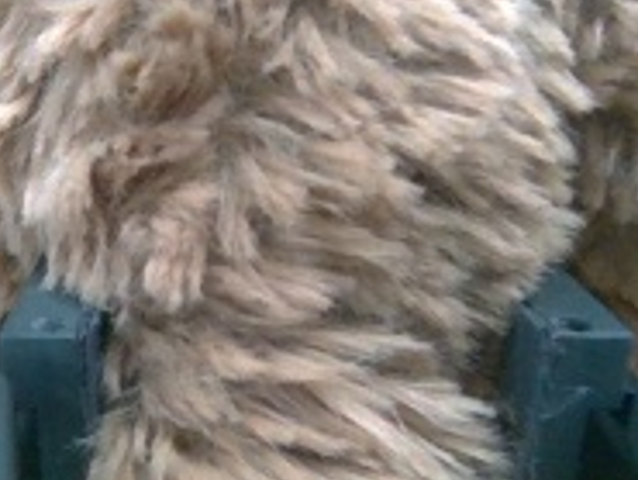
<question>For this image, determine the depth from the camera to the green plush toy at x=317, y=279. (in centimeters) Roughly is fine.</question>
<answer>Green plush toy not visible.</answer>
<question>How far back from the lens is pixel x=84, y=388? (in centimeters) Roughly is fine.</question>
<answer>7</answer>
